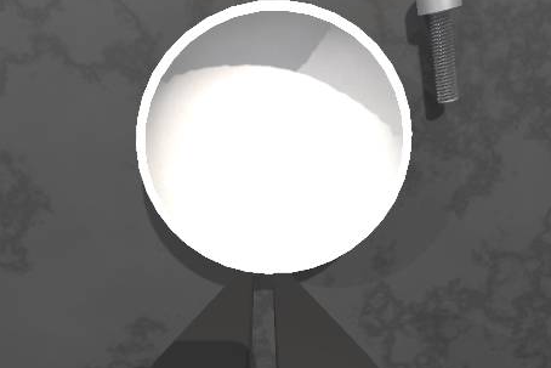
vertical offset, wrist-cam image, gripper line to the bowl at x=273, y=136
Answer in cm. up by 3.2 cm
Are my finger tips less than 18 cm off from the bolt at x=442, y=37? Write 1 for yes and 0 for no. 1
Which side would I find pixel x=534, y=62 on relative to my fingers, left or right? right
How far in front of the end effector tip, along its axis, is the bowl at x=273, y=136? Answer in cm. about 6.4 cm
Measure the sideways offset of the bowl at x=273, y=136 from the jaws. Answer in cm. right by 0.4 cm
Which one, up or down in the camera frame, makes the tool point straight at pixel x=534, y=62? up
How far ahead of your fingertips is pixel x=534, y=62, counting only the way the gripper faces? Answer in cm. about 7.1 cm
